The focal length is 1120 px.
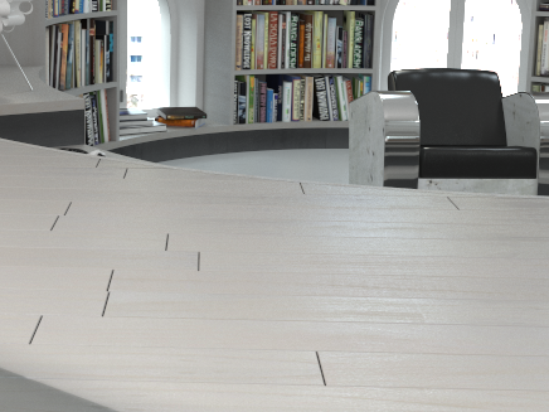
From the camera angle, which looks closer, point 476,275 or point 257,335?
point 257,335

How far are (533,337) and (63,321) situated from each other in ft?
2.41

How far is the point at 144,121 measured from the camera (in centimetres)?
648

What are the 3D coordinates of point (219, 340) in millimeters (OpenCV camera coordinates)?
(-84, 204, 1712)

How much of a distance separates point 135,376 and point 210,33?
5.50 metres

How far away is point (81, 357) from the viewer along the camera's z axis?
5.32 feet

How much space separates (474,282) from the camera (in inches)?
81.0

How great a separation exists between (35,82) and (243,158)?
7.60 ft

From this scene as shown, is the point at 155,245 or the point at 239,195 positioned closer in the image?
the point at 155,245

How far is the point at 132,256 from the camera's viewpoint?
2.13 metres

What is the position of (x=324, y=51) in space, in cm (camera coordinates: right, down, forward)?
(31, -97, 700)

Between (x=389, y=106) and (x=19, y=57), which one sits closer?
(x=389, y=106)

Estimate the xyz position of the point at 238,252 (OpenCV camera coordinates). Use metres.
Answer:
(-0.07, 0.09, 2.19)

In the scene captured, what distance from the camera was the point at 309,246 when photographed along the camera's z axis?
2.25 meters

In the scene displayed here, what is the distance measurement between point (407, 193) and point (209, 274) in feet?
2.79

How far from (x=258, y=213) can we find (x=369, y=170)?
2.54 metres

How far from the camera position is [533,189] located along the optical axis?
486 cm

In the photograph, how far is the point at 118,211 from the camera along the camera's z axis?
2476 mm

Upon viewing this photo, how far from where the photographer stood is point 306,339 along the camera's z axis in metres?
1.73

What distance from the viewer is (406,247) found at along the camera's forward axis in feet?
7.46

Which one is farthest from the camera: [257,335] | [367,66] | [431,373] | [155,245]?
[367,66]

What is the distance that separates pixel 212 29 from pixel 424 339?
5.32m

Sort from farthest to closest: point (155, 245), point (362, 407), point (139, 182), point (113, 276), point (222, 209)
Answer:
point (139, 182), point (222, 209), point (155, 245), point (113, 276), point (362, 407)
